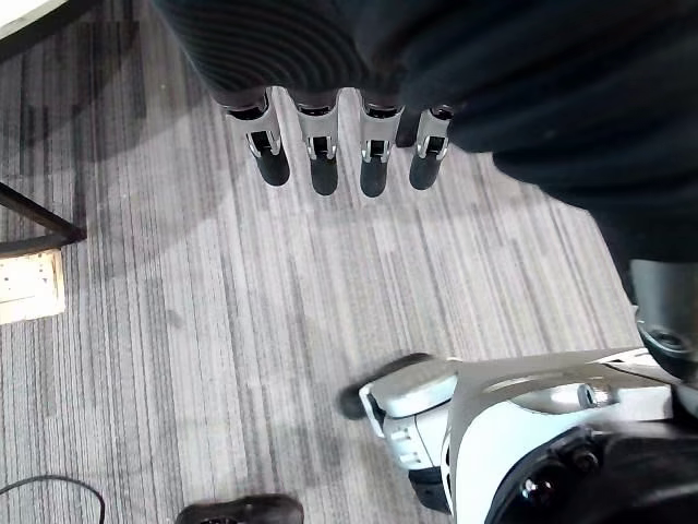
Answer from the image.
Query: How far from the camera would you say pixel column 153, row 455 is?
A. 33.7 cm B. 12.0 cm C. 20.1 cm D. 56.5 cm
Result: D
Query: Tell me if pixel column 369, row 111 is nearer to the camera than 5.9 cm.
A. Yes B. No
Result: B
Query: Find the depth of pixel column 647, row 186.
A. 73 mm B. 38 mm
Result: A
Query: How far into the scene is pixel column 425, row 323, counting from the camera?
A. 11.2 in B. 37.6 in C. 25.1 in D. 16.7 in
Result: C
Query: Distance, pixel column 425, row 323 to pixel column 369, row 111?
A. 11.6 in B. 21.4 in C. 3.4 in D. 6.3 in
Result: B
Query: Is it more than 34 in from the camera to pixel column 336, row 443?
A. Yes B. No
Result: B
